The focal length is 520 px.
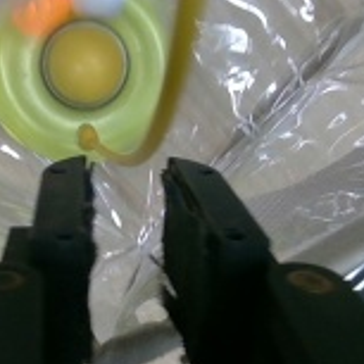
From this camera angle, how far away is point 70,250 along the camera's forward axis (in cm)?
7.8

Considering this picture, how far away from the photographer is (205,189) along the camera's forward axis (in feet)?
0.316

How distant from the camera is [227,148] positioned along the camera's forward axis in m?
0.309

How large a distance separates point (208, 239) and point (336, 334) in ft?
0.081

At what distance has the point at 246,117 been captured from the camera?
1.009 feet

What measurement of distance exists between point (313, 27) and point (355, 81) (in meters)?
0.045

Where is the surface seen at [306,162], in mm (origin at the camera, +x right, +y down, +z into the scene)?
(72, -12, 332)

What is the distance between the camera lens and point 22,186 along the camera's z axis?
0.272 meters

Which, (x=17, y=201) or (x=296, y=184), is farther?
(x=296, y=184)

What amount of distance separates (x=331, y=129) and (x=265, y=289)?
0.271 meters

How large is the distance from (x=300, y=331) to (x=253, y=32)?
253 mm

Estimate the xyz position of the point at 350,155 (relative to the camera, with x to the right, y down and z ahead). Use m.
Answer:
(0.100, -0.016, 0.341)

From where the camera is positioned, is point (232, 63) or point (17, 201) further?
point (232, 63)

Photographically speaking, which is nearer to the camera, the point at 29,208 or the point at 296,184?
the point at 29,208

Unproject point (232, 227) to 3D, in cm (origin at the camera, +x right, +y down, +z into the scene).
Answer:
(0.7, 0.7, 8.3)

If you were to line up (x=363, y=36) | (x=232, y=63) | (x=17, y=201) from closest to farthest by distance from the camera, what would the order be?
(x=17, y=201) < (x=232, y=63) < (x=363, y=36)

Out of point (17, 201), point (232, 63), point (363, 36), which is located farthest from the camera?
point (363, 36)

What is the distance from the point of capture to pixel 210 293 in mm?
80

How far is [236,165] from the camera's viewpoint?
0.313 m

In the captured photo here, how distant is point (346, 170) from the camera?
0.341 meters

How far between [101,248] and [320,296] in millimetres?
238

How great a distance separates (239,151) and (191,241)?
0.227 m

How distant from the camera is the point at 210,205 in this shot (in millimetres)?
90
